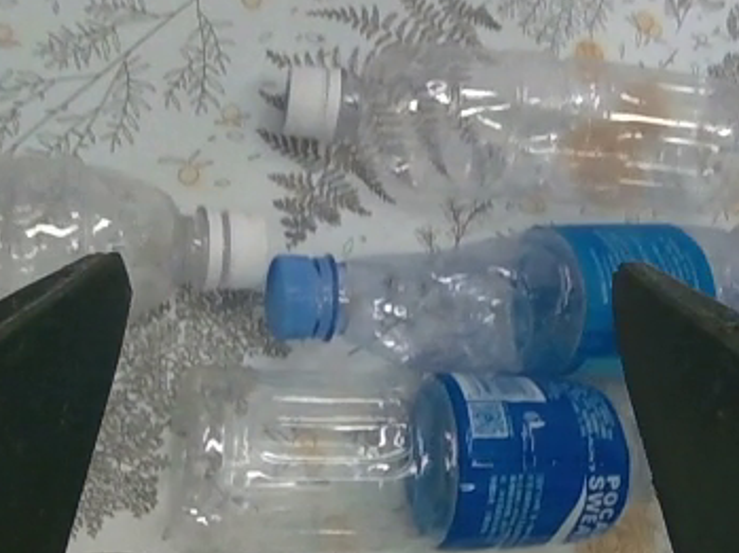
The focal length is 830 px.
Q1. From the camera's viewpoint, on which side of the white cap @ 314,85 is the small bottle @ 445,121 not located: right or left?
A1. Left.

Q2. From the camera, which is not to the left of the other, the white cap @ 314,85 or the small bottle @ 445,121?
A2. The small bottle.

